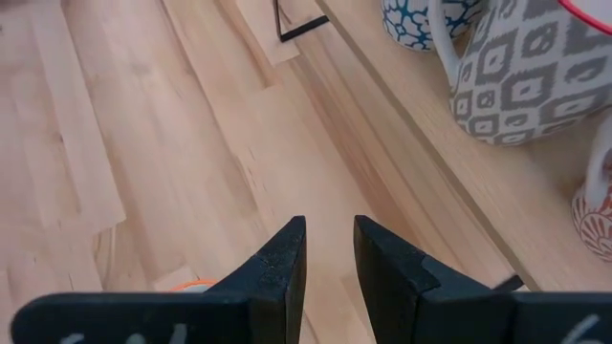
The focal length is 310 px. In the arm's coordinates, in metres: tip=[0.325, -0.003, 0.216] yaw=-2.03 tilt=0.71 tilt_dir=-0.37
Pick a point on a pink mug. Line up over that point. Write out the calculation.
Pink mug: pixel (591, 202)
Where the gripper would land: (329, 265)
Error right in the picture: about 0.145 m
Error up in the picture: about 0.024 m
Picture right, in the arm's axes = (cos(yaw), sin(yaw)) = (cos(-2.03), sin(-2.03)) = (-0.443, -0.896)
Picture up, in the arm's axes = (-sin(yaw), cos(yaw)) = (0.896, -0.443)
Move = error right * picture right + error up * picture up = 0.145 * (-0.443, -0.896) + 0.024 * (0.896, -0.443) = (-0.043, -0.141) m
Target = tip + move = (0.325, -0.003) + (-0.043, -0.141) = (0.282, -0.144) m
Length of the move = sqrt((-0.043)^2 + (-0.141)^2) = 0.147 m
Lined up to begin with (within 0.02 m)? 0.147 >= 0.02, so no
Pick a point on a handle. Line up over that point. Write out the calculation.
Handle: pixel (443, 42)
Where the gripper would land: (329, 265)
Error right in the picture: about 0.071 m
Error up in the picture: about 0.119 m
Picture right, in the arm's axes = (cos(yaw), sin(yaw)) = (cos(-2.03), sin(-2.03)) = (-0.443, -0.896)
Picture up, in the arm's axes = (-sin(yaw), cos(yaw)) = (0.896, -0.443)
Move = error right * picture right + error up * picture up = 0.071 * (-0.443, -0.896) + 0.119 * (0.896, -0.443) = (0.075, -0.116) m
Target = tip + move = (0.325, -0.003) + (0.075, -0.116) = (0.400, -0.119) m
Length of the move = sqrt(0.075^2 + (-0.116)^2) = 0.138 m
Lined up to begin with (within 0.02 m)? 0.138 >= 0.02, so no
